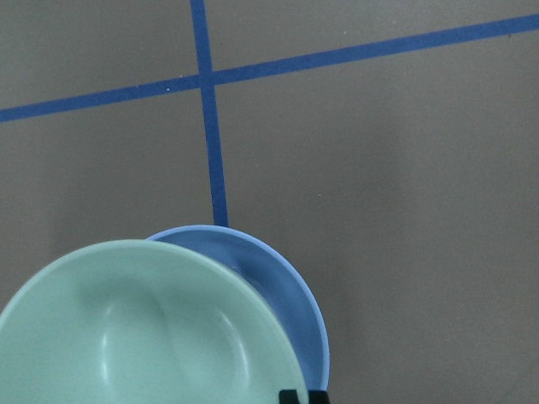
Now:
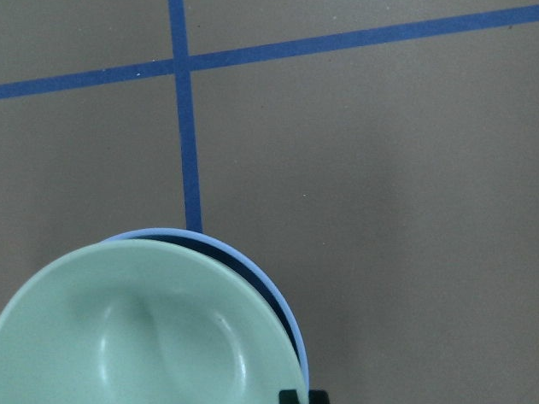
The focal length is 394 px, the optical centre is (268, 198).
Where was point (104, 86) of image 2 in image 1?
[138, 101]
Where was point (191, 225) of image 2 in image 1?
[219, 221]
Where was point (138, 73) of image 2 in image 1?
[168, 88]
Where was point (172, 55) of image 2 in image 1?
[198, 71]
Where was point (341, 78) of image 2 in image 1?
[351, 87]
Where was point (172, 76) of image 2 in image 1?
[199, 90]
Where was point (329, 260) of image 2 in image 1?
[343, 253]
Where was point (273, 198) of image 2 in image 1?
[292, 198]
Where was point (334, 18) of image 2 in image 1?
[344, 32]
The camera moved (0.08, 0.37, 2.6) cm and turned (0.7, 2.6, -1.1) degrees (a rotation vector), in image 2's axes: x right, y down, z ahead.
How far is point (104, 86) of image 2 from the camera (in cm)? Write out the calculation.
Same point in image 1: (138, 101)
Lens distortion: small
Corrected for the turn = (138, 101) rotated by (-0.7, -2.6, 1.1) degrees = (120, 102)
Shift in x = 120 - 104 = 16 px
Pixels from centre = 120 - 268 = -148 px
Depth = (focal length * move right - pixels from centre * move ahead) / shift = (394 * 0.08 - (-148) * 2.6) / 16 = (31.52 - (-384.8)) / 16 = 416.32 / 16 = 26.0 cm
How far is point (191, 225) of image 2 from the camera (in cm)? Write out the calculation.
Same point in image 1: (219, 221)
Lens distortion: small
Corrected for the turn = (219, 221) rotated by (-0.7, -2.6, 1.1) degrees = (200, 225)
Shift in x = 200 - 191 = 9 px, too small to triangulate
Depth by eye: about 24.2 cm
